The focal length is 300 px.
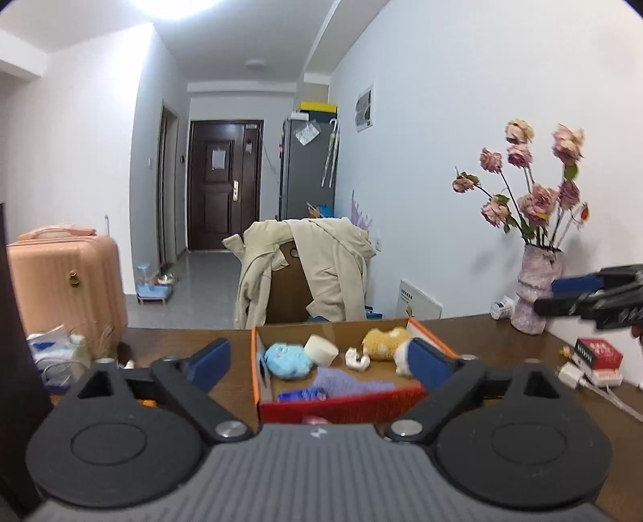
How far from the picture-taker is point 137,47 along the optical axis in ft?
5.819

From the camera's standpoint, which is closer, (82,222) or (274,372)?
(274,372)

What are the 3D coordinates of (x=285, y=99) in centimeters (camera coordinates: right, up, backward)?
(-54.1, 261.6, -410.7)

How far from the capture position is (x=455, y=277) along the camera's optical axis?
116.9 centimetres

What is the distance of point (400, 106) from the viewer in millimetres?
1551

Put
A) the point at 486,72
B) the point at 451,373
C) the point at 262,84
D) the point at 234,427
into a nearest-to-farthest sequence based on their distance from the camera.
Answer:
1. the point at 234,427
2. the point at 451,373
3. the point at 486,72
4. the point at 262,84

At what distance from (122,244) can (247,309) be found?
1902 millimetres

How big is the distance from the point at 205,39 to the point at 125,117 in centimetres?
124.6

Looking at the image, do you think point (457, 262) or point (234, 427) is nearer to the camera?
point (234, 427)

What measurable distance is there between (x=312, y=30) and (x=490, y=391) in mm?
3198

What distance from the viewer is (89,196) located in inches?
81.21

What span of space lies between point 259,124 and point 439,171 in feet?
12.288

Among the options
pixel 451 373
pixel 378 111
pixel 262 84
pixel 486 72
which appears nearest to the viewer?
pixel 451 373

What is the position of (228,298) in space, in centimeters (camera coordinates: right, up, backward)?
(-88.0, -28.3, -274.9)

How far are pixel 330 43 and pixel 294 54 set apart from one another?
28.85 inches

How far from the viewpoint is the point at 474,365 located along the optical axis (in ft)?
0.296

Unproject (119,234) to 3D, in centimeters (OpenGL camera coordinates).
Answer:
(-180.2, 30.4, -223.4)

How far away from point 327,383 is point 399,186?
146.7 cm

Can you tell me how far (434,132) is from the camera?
1.252m

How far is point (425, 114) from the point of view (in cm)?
130.9

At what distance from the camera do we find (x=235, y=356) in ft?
1.802

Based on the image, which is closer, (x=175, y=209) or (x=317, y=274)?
(x=317, y=274)

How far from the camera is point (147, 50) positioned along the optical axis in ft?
6.115
